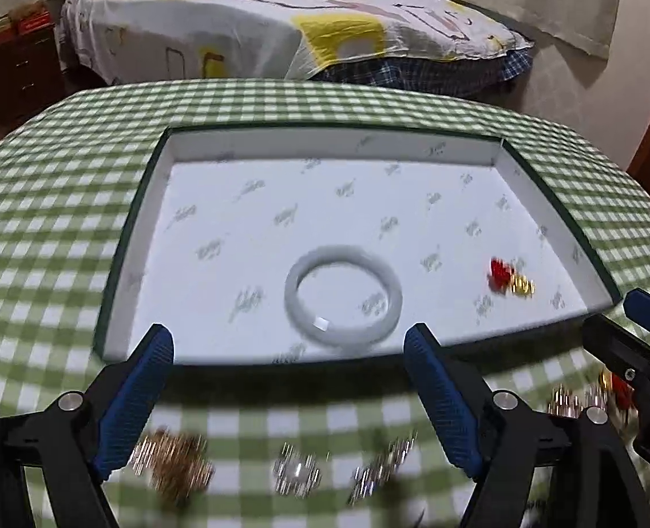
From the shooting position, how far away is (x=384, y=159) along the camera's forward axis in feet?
1.04

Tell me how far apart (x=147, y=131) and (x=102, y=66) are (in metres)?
1.25

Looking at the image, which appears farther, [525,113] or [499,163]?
[525,113]

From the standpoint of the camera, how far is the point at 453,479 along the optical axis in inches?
5.71

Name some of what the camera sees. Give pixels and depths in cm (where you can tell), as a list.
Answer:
- dark nightstand [23,72]: 114.8 cm
- red-and-gold charm [510,276]: 22.1 cm
- pale jade bangle [343,302]
- bed [290,23]: 45.7 cm
- shallow white-lined box [432,147]: 31.7 cm

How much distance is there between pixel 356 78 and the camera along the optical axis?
1.943 ft

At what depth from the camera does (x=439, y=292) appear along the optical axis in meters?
0.22

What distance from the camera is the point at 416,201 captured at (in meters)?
0.28

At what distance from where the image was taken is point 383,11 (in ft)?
2.26

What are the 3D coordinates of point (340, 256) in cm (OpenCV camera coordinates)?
(1.0, -0.5, 22.6)

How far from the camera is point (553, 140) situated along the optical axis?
47.2 centimetres

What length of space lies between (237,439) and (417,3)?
4.557 ft

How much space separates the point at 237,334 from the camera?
185 millimetres

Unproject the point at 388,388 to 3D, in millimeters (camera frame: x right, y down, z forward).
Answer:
(35, 66, 177)

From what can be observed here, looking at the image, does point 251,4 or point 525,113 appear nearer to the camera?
point 251,4

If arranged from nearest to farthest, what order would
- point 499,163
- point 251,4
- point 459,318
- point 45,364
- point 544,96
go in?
1. point 45,364
2. point 459,318
3. point 499,163
4. point 251,4
5. point 544,96

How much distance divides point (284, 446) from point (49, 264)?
0.656 ft

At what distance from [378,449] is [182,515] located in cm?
9.7
